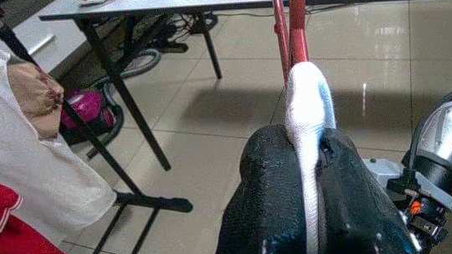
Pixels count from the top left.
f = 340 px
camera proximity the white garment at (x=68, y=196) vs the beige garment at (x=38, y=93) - the beige garment
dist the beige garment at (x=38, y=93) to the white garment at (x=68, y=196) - 31 centimetres
